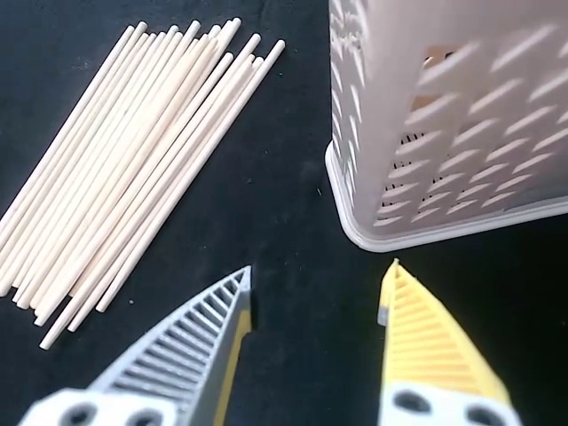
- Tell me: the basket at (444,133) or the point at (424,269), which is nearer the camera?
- The basket at (444,133)
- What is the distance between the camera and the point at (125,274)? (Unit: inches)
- About 8.4 inches
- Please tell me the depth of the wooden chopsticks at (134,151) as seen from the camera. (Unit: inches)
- About 9.5 inches
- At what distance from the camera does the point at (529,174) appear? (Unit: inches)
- About 6.2 inches
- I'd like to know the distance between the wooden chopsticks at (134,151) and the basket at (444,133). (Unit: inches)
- About 7.2 inches
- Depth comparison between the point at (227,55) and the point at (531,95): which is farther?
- The point at (227,55)
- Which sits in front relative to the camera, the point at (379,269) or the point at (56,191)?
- The point at (379,269)
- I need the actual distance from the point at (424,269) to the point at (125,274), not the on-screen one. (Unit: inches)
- About 6.0 inches
